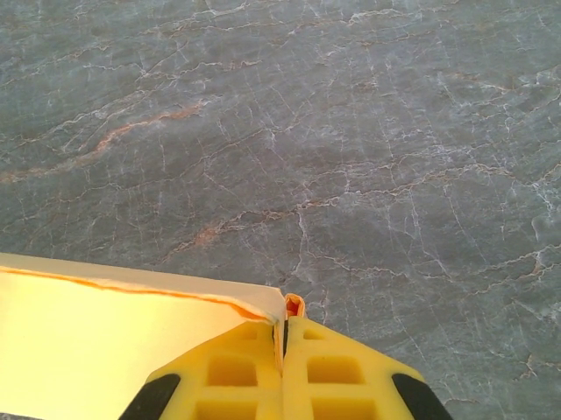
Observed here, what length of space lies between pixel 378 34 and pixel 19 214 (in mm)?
297

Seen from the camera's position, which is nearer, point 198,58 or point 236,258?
point 236,258

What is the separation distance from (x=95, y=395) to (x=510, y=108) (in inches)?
10.79

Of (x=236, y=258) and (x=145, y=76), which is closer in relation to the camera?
(x=236, y=258)

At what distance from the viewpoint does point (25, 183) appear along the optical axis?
0.250 metres

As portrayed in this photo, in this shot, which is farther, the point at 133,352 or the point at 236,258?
the point at 236,258

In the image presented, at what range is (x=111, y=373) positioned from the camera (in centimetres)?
9.5

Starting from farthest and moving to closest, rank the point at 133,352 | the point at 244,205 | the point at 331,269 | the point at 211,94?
1. the point at 211,94
2. the point at 244,205
3. the point at 331,269
4. the point at 133,352

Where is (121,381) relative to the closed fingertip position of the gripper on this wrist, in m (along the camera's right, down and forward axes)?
(-0.046, 0.013, 0.001)

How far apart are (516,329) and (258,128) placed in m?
0.199

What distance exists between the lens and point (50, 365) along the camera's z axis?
0.098 m

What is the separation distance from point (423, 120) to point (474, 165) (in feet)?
0.148

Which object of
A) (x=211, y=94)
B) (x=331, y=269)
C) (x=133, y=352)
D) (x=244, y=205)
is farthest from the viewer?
(x=211, y=94)

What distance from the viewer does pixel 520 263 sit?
0.635 ft

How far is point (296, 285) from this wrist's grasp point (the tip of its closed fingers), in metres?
0.110

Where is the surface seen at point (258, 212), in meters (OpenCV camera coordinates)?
(-0.017, 0.003, 0.222)

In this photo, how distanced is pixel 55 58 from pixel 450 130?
0.325 meters

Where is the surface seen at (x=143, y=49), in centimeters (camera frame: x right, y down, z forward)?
(-11.8, -13.3, 28.5)

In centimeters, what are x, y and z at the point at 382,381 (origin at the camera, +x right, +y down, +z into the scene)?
(1.8, 3.1, 6.1)

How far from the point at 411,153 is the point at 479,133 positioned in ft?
0.154

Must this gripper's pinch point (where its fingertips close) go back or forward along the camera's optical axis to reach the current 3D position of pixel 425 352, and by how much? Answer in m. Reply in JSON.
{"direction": "forward", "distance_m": 0.089}

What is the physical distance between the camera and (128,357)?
9.4 centimetres

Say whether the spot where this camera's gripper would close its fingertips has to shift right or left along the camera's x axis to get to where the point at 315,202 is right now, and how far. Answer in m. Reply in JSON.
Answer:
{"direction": "right", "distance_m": 0.020}

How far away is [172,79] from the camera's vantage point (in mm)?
270

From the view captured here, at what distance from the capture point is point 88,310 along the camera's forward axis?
96mm

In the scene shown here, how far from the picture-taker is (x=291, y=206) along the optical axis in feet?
0.725

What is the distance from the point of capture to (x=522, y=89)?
0.766ft
